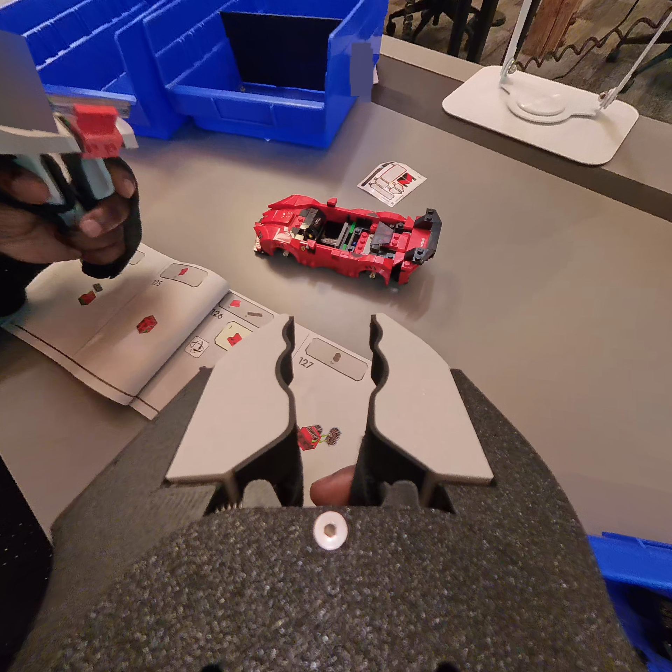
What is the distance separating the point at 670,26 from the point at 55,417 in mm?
3895

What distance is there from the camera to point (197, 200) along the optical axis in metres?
0.328

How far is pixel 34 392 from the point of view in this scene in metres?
0.230

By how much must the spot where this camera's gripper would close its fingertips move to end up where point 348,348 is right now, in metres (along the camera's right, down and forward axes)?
(0.013, 0.019, 0.097)

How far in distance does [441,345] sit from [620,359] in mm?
144

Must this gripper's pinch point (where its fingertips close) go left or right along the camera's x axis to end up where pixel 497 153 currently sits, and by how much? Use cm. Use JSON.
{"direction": "right", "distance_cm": 20.5}

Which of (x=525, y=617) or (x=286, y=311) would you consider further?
(x=286, y=311)

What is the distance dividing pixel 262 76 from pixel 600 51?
9.250 feet

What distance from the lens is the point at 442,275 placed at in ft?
0.896

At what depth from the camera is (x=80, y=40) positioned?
0.402m

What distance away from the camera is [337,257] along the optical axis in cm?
25.5

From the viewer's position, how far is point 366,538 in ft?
0.161

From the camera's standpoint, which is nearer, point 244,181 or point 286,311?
point 286,311

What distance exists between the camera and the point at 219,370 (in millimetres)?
91

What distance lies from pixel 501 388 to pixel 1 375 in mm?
412

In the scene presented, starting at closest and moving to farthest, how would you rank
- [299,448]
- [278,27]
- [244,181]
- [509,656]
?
1. [509,656]
2. [299,448]
3. [244,181]
4. [278,27]

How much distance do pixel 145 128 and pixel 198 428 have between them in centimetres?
45.5

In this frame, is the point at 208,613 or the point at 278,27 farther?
the point at 278,27

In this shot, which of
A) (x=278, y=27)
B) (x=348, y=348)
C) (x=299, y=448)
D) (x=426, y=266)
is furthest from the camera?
(x=278, y=27)

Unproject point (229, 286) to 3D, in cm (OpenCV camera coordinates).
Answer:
(-9.8, -4.5, 25.9)

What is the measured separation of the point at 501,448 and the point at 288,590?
55 mm

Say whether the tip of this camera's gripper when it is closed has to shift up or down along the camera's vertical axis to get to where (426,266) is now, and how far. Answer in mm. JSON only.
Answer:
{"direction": "up", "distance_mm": 60}

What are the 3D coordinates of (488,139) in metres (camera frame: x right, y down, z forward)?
(0.198, -0.255, 0.367)

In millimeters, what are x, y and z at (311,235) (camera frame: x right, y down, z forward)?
(-23, -97, 271)

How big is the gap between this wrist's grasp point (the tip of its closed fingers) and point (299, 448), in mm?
113

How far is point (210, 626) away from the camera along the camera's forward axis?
1.56 inches

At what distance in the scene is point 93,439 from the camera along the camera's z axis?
0.697ft
